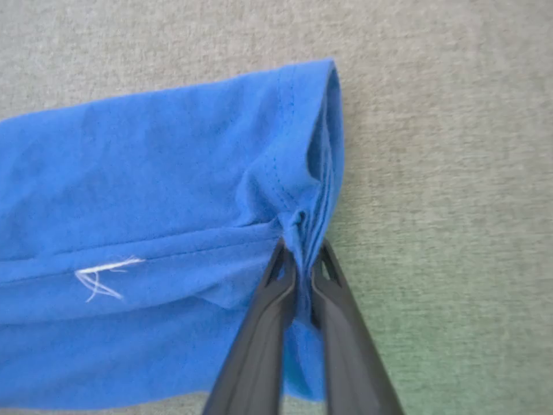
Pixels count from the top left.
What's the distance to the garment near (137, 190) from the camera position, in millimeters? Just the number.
109
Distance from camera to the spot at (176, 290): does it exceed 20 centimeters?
nope
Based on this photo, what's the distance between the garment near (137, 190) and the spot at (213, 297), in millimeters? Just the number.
48
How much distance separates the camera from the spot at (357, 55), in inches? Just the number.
4.5
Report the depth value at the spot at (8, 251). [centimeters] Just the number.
11.6
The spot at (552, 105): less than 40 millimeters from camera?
nope
